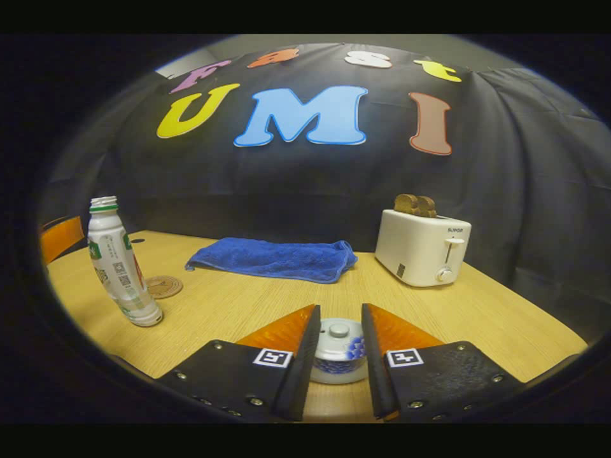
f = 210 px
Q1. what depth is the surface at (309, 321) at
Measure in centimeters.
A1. About 11.8 cm from the camera.

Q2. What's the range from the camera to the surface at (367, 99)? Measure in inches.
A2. The camera is 17.5 in from the surface at (367, 99).

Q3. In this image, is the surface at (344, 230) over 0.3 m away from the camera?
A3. yes

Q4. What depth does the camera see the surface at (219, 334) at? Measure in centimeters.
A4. It's 18.8 cm away.

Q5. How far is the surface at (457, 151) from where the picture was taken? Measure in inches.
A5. 16.9 in, roughly.

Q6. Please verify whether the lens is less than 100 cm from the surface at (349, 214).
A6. yes

